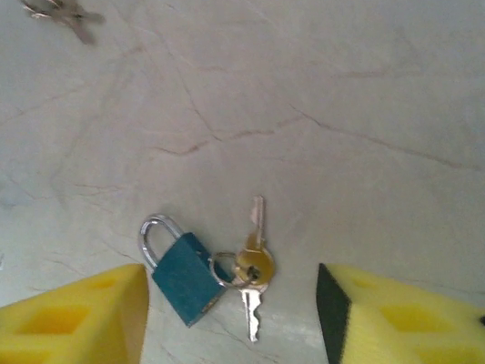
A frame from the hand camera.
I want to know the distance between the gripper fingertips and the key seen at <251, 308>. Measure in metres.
0.039 metres.

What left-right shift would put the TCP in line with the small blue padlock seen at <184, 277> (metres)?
Left by 0.017 metres.

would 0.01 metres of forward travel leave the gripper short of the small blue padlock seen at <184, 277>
Yes.

